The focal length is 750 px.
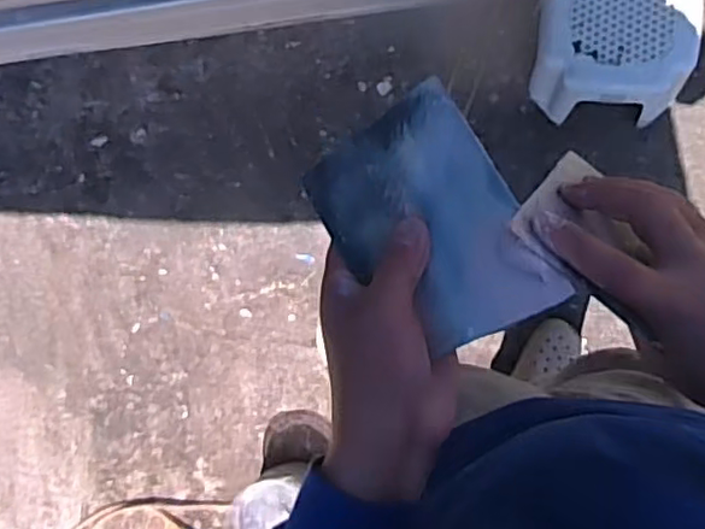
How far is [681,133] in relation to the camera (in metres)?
1.477

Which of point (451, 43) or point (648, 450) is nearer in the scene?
point (648, 450)

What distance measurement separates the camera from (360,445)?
384 mm

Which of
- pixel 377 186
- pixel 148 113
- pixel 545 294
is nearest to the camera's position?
pixel 545 294

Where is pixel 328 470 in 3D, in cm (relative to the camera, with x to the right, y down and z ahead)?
(-1.3, 10.9, 39.4)

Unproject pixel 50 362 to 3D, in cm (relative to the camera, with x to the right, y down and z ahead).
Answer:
(-66.9, 21.6, 164.1)

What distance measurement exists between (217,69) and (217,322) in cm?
55.5

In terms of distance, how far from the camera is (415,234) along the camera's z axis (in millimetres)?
400

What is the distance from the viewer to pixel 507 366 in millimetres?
1440

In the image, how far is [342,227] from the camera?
0.426 m

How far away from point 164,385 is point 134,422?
0.343 feet

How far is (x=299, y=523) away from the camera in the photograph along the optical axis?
1.302ft

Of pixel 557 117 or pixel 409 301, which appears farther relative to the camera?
pixel 557 117

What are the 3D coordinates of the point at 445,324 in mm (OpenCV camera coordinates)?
(49, 32, 394)

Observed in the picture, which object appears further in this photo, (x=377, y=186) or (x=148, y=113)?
(x=148, y=113)

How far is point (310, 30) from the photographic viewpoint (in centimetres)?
158.6

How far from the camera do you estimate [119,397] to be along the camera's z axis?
1.602m

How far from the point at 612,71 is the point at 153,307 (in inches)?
40.42

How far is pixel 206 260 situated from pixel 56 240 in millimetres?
374

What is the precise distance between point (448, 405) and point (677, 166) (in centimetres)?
126.5

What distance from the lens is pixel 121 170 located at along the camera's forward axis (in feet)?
5.422

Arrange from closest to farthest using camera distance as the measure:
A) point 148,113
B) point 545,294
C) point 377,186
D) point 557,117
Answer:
1. point 545,294
2. point 377,186
3. point 557,117
4. point 148,113

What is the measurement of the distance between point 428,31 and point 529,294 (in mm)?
1269
